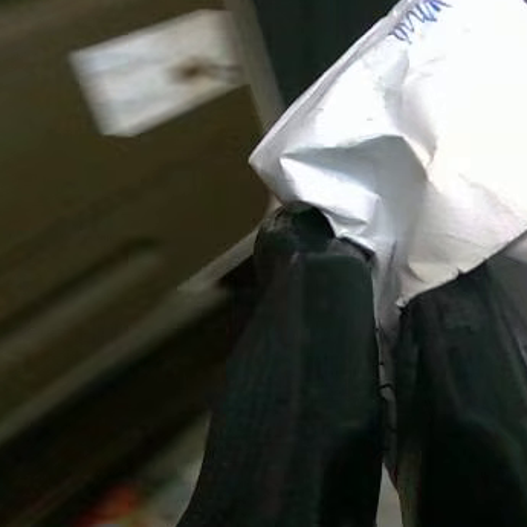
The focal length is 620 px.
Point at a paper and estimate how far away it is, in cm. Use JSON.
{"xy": [142, 77], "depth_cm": 35.8}
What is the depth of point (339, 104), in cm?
8.4
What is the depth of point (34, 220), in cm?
32.7
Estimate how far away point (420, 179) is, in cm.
7.4
